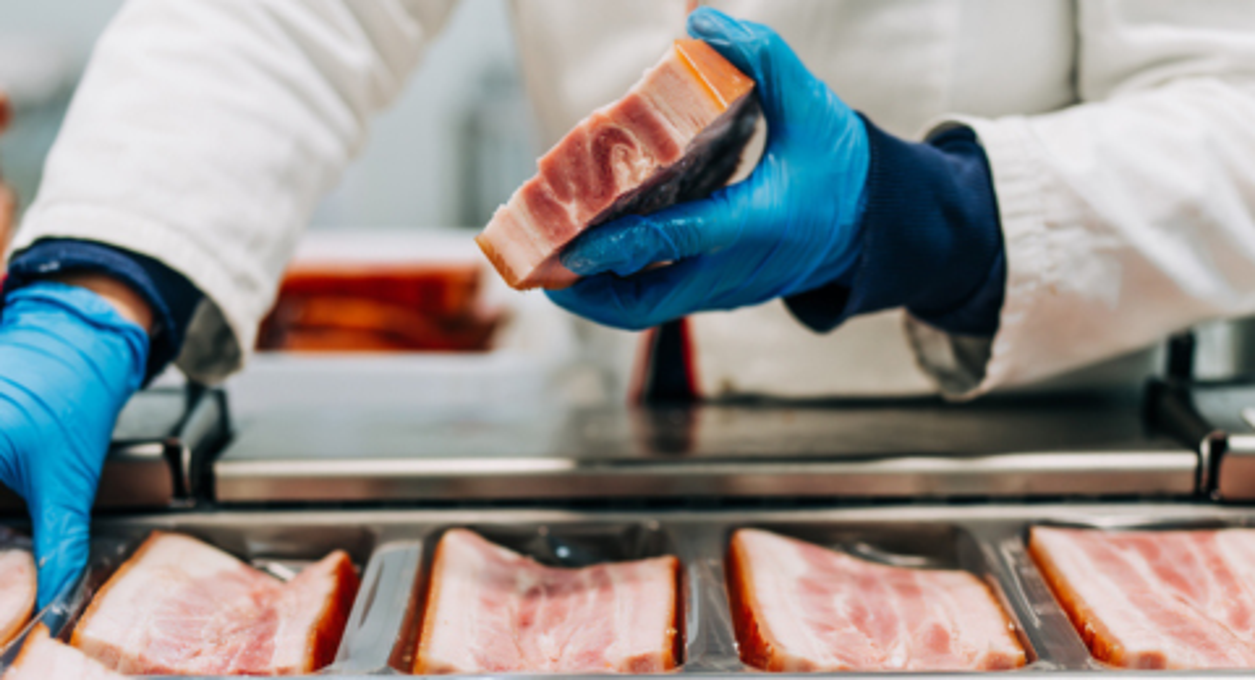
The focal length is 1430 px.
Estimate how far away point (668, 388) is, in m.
0.87
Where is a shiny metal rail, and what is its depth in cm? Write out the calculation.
Pixel: (699, 451)
Endpoints: (220, 459), (1193, 451)
Apparent size = √((1193 - 220)² + (459 - 451)²) = 973 px
True size ≈ 49.8 cm
Depth = focal length · true size / apparent size = 1430 · 49.8 / 973 = 73.2 cm
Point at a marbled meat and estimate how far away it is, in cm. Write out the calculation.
Pixel: (858, 613)
Endpoints: (728, 587), (1018, 642)
Apparent size = √((1018 - 728)² + (642 - 587)²) = 295 px
True size ≈ 13.6 cm
Depth = focal length · true size / apparent size = 1430 · 13.6 / 295 = 65.9 cm
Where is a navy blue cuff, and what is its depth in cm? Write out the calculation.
Pixel: (921, 239)
Endpoints: (827, 330), (971, 132)
Apparent size = √((971 - 827)² + (330 - 132)²) = 245 px
True size ≈ 12.2 cm
Depth = focal length · true size / apparent size = 1430 · 12.2 / 245 = 71.2 cm
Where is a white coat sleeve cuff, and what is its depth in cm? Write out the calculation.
Pixel: (1023, 273)
Endpoints: (971, 396), (1023, 119)
Apparent size = √((1023 - 971)² + (396 - 119)²) = 282 px
True size ≈ 14.2 cm
Depth = focal length · true size / apparent size = 1430 · 14.2 / 282 = 72.0 cm
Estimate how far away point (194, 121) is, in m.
0.77
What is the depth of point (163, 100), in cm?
76.8
